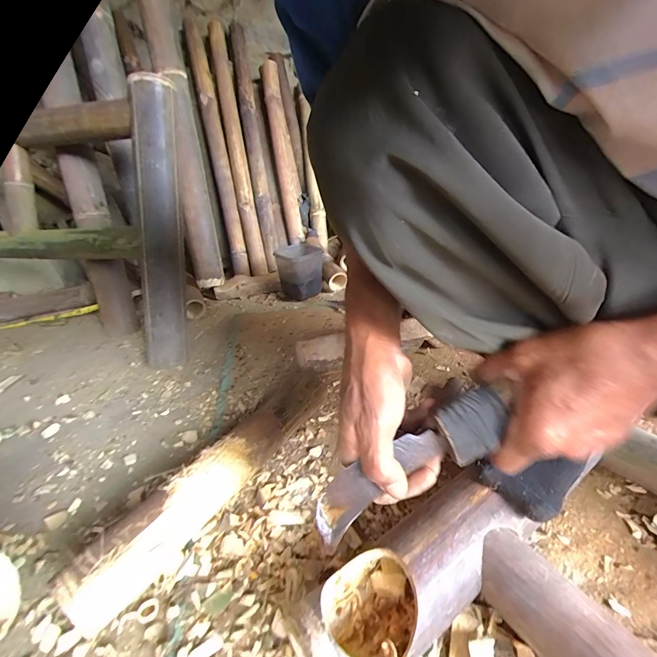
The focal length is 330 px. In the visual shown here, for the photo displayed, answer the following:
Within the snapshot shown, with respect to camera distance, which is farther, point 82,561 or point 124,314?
point 124,314

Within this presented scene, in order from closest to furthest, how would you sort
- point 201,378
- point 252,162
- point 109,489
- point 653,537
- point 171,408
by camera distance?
1. point 653,537
2. point 109,489
3. point 171,408
4. point 201,378
5. point 252,162

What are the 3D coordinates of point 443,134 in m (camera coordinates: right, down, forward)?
(0.050, -0.085, 0.147)

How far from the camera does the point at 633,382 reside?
0.208 m

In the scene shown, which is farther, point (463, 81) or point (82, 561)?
point (82, 561)

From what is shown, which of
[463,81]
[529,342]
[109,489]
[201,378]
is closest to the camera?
[463,81]

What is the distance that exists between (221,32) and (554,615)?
4.981 ft

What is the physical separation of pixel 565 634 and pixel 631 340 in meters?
0.210

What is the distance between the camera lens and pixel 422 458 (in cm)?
27.4

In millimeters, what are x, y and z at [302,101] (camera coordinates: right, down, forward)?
(-93, -804, 1188)

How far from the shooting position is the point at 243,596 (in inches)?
12.47

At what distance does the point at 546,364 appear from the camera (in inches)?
9.36

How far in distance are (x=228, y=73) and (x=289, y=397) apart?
1119mm

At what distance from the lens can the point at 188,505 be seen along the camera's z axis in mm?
351

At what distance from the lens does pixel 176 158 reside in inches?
23.26

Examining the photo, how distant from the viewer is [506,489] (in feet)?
1.018

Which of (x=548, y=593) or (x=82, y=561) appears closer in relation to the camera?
(x=548, y=593)

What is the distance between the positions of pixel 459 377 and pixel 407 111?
1.704ft

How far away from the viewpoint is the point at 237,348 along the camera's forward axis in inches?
27.72

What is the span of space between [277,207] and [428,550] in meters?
1.037

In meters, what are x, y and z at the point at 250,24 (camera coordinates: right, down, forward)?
(-0.261, -1.013, 1.118)

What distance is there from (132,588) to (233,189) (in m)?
1.014

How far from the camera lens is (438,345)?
25.82 inches
